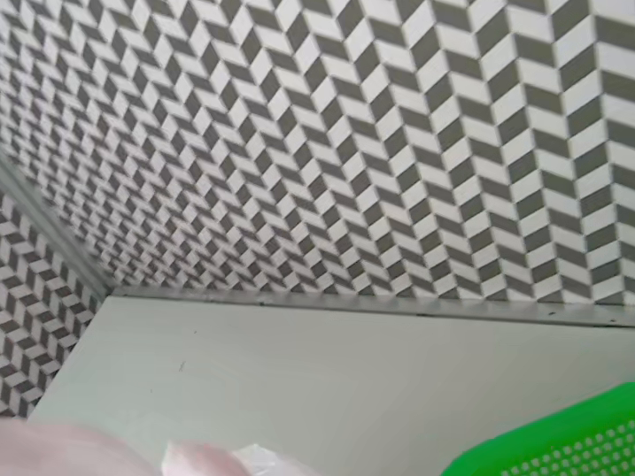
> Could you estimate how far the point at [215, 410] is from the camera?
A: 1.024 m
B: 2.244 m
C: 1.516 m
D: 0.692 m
D
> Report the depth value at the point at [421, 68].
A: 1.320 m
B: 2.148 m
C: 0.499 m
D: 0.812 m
C
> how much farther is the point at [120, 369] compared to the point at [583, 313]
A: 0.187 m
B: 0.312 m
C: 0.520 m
A
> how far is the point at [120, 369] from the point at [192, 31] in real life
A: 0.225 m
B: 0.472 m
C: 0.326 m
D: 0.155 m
B
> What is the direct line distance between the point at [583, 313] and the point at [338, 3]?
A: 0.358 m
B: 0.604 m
A
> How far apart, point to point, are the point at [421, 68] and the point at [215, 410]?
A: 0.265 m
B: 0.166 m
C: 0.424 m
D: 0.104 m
C
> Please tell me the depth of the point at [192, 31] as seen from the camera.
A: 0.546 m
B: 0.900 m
A
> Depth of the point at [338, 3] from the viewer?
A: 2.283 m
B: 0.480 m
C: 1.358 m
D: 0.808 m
B
